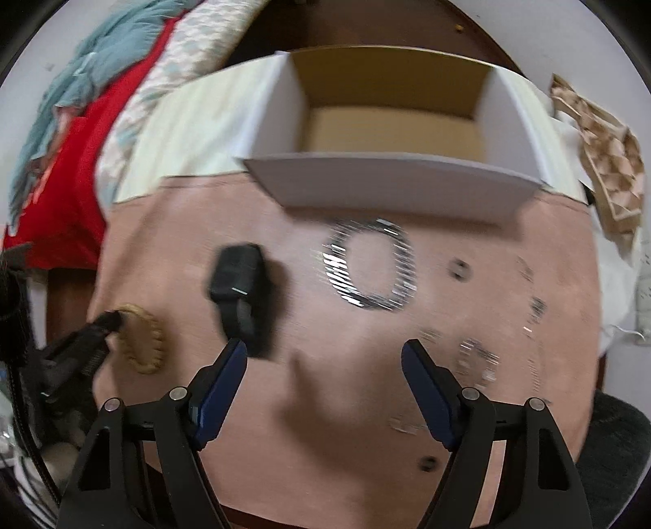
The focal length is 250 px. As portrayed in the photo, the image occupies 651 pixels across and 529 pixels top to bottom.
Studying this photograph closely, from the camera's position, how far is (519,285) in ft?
0.492

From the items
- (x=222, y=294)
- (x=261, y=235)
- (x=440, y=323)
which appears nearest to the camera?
(x=222, y=294)

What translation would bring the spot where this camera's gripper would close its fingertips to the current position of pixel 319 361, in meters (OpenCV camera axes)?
(-0.004, 0.022, 0.038)

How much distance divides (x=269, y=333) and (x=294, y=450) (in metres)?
0.095

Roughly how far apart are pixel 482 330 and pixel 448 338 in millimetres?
28

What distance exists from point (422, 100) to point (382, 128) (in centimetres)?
5.2

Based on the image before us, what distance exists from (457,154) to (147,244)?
30.4 centimetres

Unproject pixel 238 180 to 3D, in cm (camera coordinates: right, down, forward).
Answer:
(-7.7, -8.6, 20.5)

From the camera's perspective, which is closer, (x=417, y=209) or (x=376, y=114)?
(x=417, y=209)

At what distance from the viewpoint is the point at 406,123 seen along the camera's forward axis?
185 millimetres

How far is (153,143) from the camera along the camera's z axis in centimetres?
24.6

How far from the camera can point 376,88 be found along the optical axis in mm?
173

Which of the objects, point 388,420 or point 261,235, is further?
point 261,235

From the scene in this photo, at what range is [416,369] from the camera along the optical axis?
0.093 metres

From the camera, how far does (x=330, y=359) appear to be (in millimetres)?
166

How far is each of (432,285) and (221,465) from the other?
0.234 meters

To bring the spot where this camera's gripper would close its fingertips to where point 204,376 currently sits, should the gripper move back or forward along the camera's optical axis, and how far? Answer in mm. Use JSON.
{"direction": "back", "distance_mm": 49}

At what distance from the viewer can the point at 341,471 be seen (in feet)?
0.490

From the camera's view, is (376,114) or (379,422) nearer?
(379,422)

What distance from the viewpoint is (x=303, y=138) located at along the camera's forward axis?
198mm

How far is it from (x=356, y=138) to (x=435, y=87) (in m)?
0.090

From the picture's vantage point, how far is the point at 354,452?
0.151 m

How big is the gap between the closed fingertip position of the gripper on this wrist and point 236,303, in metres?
0.056

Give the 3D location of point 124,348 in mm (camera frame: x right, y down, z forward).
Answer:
(-214, 76, 198)

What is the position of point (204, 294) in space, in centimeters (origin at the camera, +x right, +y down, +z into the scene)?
(-9.9, 1.5, 19.1)

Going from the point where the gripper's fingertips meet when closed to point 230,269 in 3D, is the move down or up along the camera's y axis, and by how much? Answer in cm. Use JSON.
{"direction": "up", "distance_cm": 4.1}

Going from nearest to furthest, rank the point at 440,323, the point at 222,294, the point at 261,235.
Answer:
the point at 222,294 < the point at 440,323 < the point at 261,235
